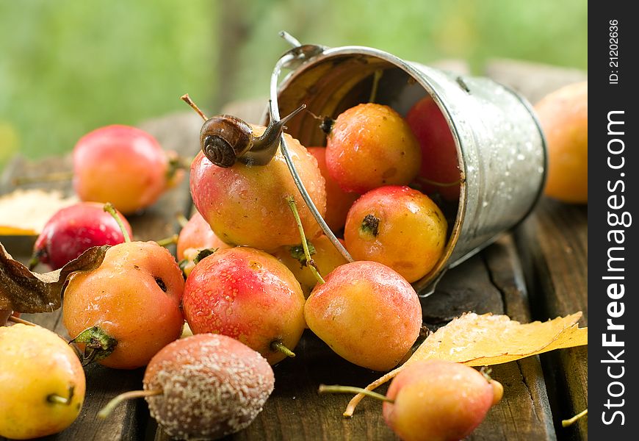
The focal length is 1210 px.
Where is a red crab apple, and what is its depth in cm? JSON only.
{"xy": [125, 306], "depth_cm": 32.4}
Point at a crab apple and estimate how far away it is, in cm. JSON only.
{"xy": [258, 198], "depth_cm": 33.7}
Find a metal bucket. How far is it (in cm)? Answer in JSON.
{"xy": [466, 112], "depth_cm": 36.4}
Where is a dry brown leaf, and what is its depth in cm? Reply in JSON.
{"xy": [489, 342], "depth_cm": 33.9}
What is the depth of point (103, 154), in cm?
45.6
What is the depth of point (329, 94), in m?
0.408
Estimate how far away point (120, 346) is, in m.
0.326
